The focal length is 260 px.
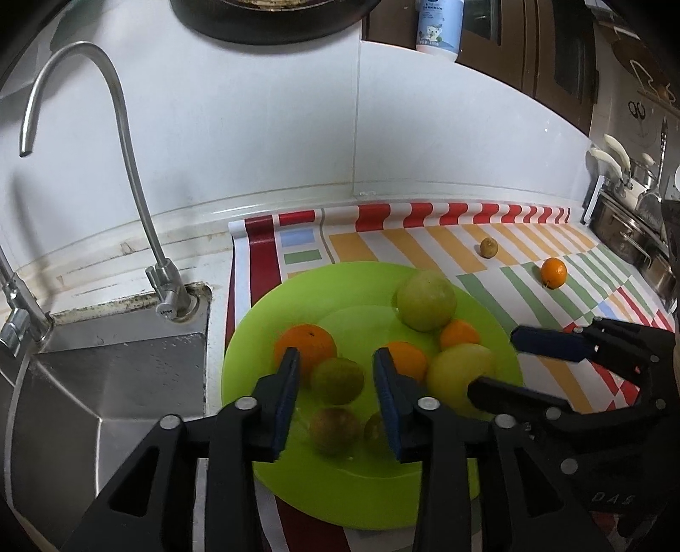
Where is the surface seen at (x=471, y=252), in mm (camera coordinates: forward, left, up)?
(313, -179, 48)

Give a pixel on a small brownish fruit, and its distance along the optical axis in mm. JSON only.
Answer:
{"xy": [488, 247], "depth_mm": 293}

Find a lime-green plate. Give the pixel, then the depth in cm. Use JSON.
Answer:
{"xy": [340, 497], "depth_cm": 10.6}

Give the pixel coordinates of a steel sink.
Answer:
(106, 390)

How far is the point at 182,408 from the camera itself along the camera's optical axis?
169 mm

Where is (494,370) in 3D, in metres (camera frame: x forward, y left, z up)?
(0.130, -0.093, -0.048)

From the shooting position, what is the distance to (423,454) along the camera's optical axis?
6.5 centimetres

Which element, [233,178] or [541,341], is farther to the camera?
[233,178]

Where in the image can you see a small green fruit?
[337,380]

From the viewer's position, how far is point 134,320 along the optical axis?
0.746 feet

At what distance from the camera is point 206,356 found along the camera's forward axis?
19.4 centimetres

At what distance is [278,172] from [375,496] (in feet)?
1.019

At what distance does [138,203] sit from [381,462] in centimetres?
25.8

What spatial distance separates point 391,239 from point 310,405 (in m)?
0.233

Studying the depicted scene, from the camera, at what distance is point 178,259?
284 mm

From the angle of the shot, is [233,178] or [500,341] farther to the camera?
[233,178]

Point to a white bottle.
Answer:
[437, 25]

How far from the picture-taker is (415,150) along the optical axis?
29.8 cm

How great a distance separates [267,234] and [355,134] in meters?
0.159

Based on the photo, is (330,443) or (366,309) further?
(366,309)

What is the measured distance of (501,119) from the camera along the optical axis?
0.923 ft

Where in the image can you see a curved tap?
(123, 127)

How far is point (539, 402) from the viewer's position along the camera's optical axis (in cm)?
7.8
